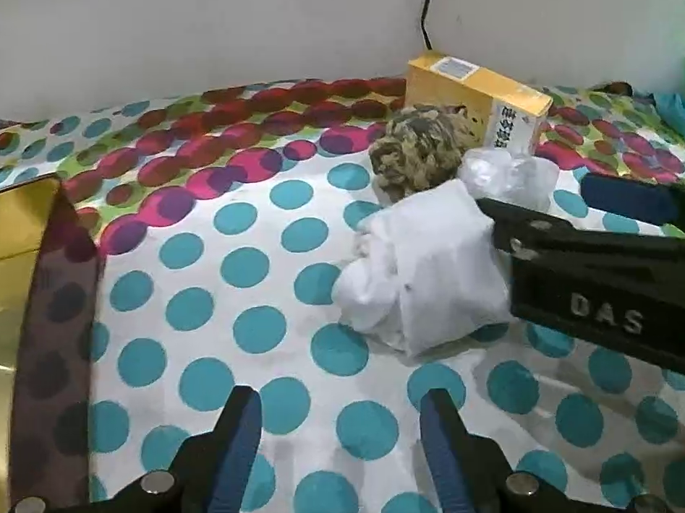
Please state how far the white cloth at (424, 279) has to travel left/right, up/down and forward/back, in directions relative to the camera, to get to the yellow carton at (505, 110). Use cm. 6.3 cm right, then 9.5 cm up, then 6.9 cm forward.
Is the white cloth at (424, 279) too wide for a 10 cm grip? No.
